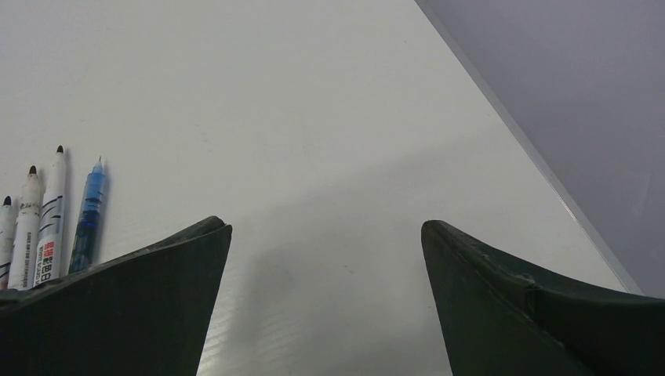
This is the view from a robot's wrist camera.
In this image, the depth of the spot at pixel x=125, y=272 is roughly 0.084 m.
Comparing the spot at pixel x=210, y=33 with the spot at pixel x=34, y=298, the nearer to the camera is the spot at pixel x=34, y=298.
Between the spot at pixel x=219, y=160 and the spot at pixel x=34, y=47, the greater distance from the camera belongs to the spot at pixel x=34, y=47.
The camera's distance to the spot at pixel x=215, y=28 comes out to 0.281 m.
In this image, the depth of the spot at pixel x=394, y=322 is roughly 0.182 m.
